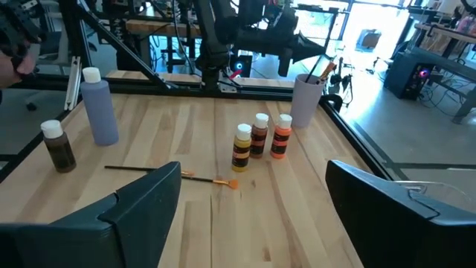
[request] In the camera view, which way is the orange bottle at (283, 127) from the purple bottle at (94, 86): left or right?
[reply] right
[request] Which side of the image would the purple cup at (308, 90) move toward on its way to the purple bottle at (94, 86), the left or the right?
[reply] left
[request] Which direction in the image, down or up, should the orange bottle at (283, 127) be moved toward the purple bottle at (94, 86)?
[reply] up
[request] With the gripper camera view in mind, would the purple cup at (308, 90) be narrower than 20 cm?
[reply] Yes
